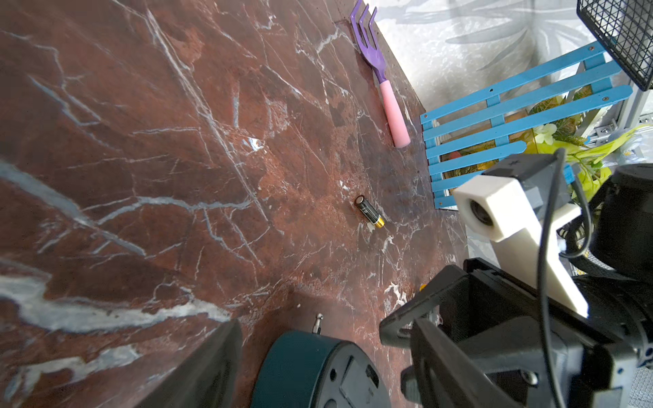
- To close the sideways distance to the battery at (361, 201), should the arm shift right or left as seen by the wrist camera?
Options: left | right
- right
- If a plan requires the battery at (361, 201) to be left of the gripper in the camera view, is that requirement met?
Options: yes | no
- no
